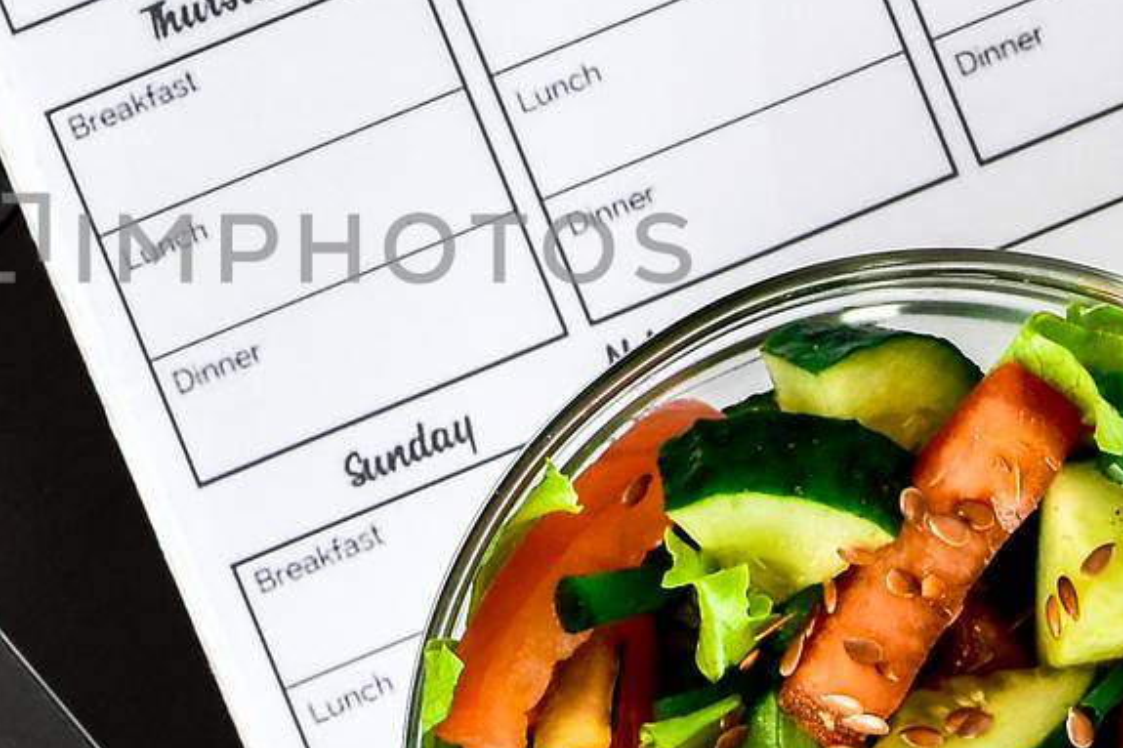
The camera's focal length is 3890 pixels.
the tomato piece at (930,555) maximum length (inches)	1.5
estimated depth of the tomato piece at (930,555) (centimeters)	35.2
